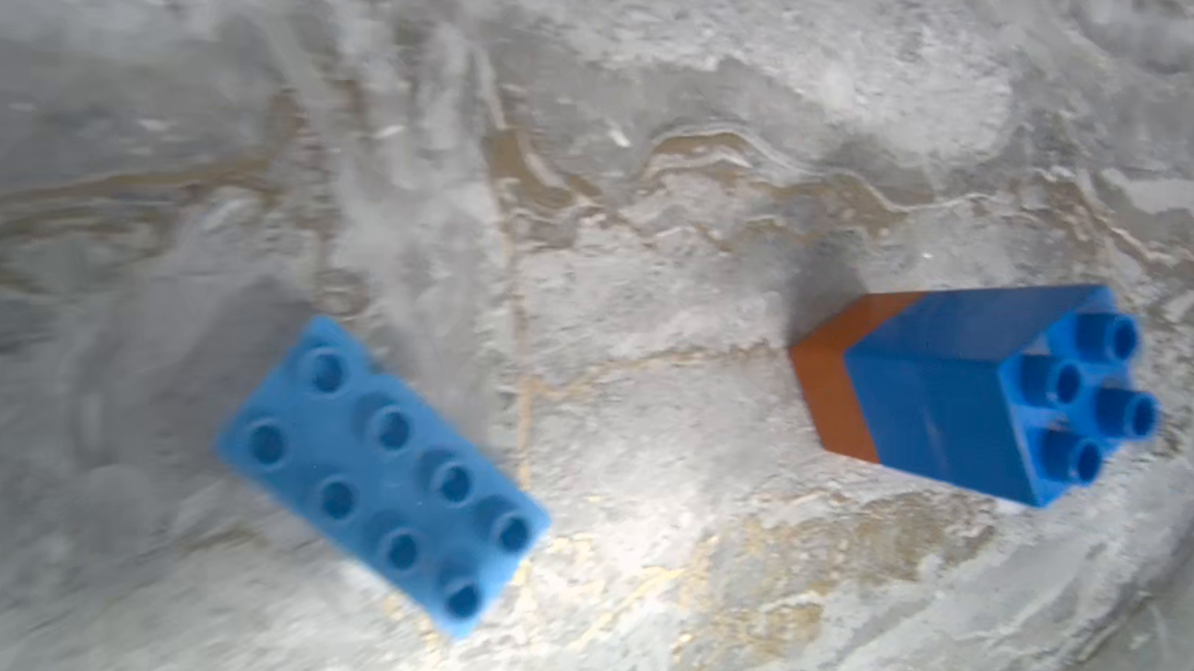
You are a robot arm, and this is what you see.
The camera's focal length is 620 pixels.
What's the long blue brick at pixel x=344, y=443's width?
3.0 centimeters
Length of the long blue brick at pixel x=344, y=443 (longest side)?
6.0 centimeters
